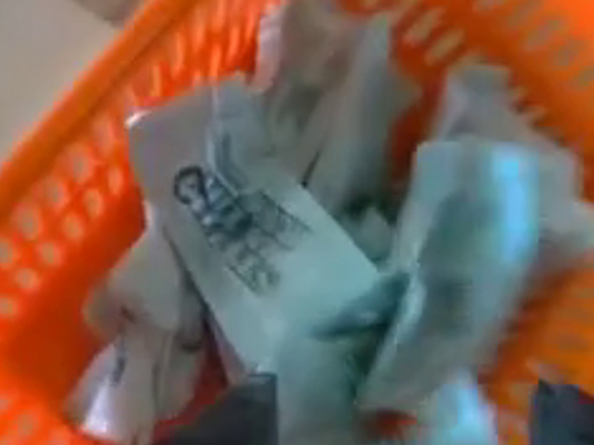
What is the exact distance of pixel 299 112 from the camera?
19.5 cm

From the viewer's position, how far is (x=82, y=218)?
0.585 feet

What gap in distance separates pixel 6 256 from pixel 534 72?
0.418 ft

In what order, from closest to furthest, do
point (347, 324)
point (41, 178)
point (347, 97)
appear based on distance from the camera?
point (41, 178) < point (347, 324) < point (347, 97)

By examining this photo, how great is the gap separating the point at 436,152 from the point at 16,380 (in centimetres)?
10.2

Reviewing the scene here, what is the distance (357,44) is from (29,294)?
9.7 cm

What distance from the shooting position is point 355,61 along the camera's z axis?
0.200 metres

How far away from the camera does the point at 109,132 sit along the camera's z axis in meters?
0.158

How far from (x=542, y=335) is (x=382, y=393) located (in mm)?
42

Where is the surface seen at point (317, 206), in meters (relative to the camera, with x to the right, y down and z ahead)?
(0.005, -0.003, 0.173)

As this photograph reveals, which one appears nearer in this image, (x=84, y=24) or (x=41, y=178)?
(x=41, y=178)

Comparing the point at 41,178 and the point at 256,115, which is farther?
the point at 256,115

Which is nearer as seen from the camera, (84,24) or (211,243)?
(211,243)

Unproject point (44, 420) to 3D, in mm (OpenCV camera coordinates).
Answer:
(-52, 41, 169)

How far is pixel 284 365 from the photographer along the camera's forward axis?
0.524 feet

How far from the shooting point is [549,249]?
0.187m

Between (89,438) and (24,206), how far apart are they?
5.9 cm

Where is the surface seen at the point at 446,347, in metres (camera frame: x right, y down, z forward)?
(0.032, 0.027, 0.171)

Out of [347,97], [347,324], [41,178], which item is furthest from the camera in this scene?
[347,97]

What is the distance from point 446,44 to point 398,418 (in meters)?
0.095

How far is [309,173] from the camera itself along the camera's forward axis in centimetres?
18.9

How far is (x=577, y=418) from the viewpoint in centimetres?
8.9

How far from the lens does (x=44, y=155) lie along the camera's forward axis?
0.139 metres
